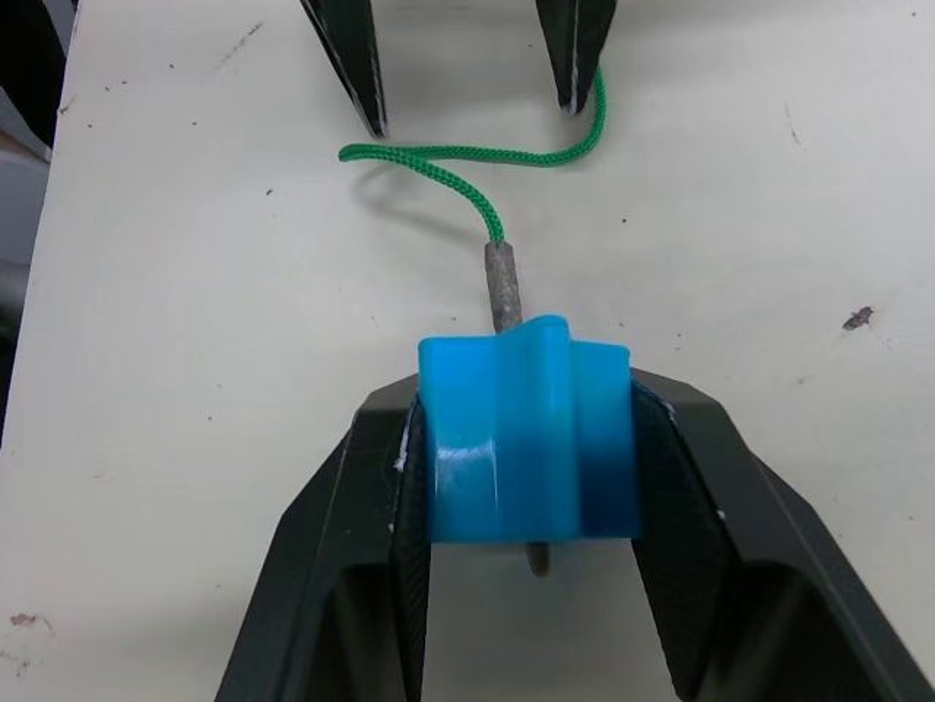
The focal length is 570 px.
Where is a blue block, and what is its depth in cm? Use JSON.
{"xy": [526, 433], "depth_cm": 7.9}
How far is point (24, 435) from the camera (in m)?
0.104
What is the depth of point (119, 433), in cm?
10.4
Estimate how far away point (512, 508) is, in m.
0.078
